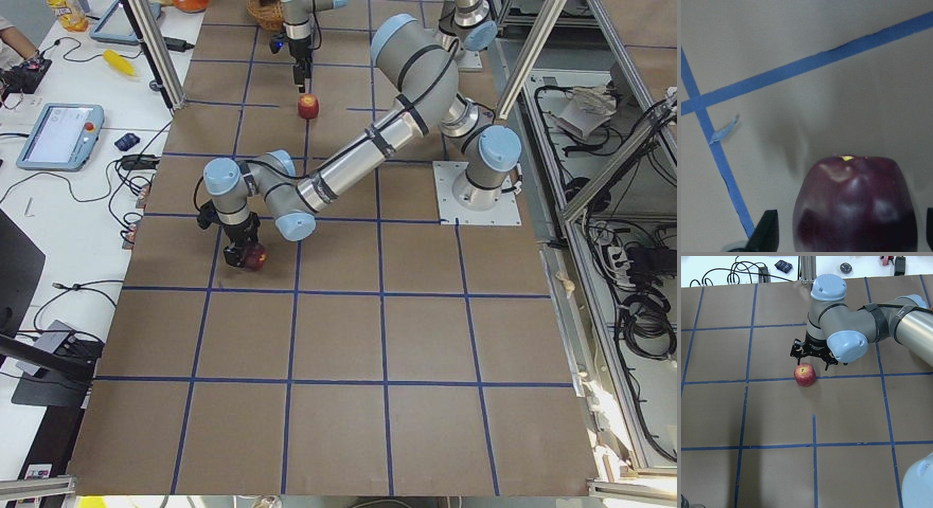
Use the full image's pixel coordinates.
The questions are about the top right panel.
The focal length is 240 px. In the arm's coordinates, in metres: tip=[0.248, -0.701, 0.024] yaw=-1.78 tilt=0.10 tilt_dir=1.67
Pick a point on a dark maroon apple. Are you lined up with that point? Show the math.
Dark maroon apple: pixel (854, 204)
Spot straight below the gripper: (851, 214)
Gap right in the image ≈ 0.002 m
Gap up in the image ≈ 0.014 m
Image right, in the arm's axes = (cos(yaw), sin(yaw)) = (cos(-1.78), sin(-1.78)) = (-0.208, -0.978)
Image up, in the arm's axes = (-sin(yaw), cos(yaw)) = (0.978, -0.208)
Move = gap right * image right + gap up * image up = 0.002 * (-0.208, -0.978) + 0.014 * (0.978, -0.208) = (0.013, -0.005) m
New position = tip + move = (0.248, -0.701) + (0.013, -0.005) = (0.261, -0.706) m
Distance to move = sqrt(0.013^2 + (-0.005)^2) = 0.014 m
Lined up (within 0.02 m)? 0.014 < 0.02, so yes
